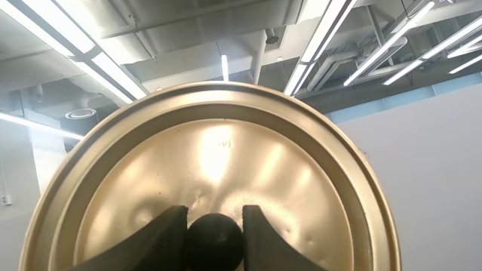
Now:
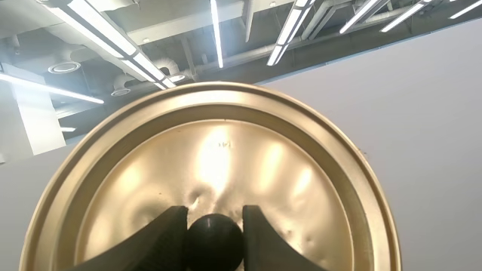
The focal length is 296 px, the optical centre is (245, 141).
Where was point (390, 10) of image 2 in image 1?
[391, 65]
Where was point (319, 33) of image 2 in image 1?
[324, 85]
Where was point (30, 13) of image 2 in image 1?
[57, 66]
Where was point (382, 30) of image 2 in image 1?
[384, 83]
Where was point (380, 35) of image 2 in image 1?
[383, 88]
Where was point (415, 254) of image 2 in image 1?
out of view
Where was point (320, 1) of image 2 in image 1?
[324, 57]
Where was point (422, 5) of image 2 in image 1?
[421, 61]
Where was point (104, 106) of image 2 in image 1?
hidden
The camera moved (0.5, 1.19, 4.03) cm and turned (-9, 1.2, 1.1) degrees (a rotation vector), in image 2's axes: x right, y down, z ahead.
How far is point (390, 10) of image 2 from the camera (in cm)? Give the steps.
Same point in image 1: (391, 65)
Lens distortion: small
With the camera's turn undone = (391, 65) rotated by (9, -1.2, -1.1) degrees = (389, 11)
Parallax in x = 389 − 390 = -1 px, too small to triangulate
Depth ≈ 473.8 cm
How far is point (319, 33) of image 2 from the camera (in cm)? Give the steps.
Same point in image 1: (324, 85)
Lens distortion: small
With the camera's turn undone = (324, 85) rotated by (9, -1.2, -1.1) degrees = (319, 34)
Parallax in y = 34 − 33 = 1 px, too small to triangulate
Depth ≈ 512.2 cm
